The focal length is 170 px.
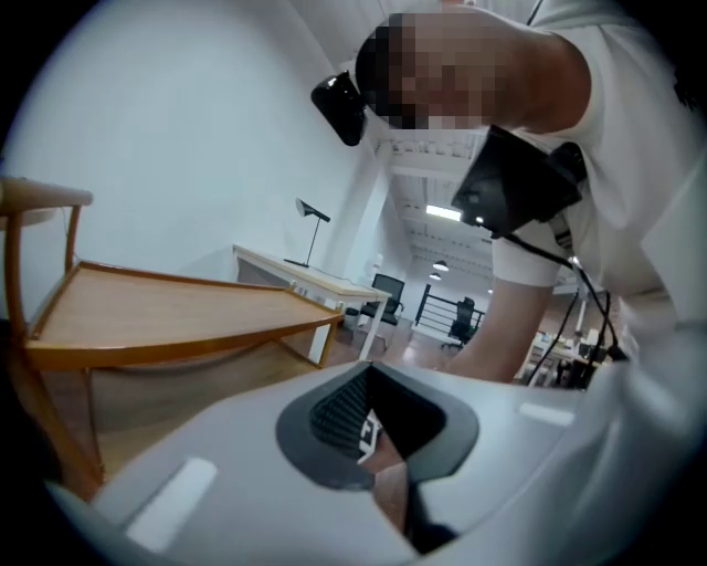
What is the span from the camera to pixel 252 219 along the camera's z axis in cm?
106.4

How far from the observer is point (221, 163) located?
0.718 meters

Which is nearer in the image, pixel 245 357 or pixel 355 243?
pixel 245 357

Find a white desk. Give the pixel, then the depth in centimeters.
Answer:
[297,275], 72.9 centimeters

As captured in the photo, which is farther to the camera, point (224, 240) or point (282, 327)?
point (224, 240)

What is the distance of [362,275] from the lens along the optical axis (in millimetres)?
2677

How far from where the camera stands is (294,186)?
1.275 meters

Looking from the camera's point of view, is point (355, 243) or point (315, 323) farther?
point (355, 243)

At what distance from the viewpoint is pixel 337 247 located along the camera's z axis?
2.051 meters

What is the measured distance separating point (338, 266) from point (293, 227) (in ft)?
2.492

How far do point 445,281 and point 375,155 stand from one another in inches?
146.68

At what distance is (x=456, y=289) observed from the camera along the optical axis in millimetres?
4286

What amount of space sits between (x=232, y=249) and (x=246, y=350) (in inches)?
32.95

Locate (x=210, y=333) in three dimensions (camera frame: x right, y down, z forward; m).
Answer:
(-0.194, 0.068, 0.173)

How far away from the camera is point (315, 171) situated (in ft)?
4.614

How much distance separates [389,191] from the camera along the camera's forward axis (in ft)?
9.674

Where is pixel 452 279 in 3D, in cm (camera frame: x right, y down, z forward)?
(270.6, -8.4, 434.8)

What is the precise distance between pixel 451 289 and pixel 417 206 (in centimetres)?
246.1

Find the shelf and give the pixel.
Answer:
(166, 310)
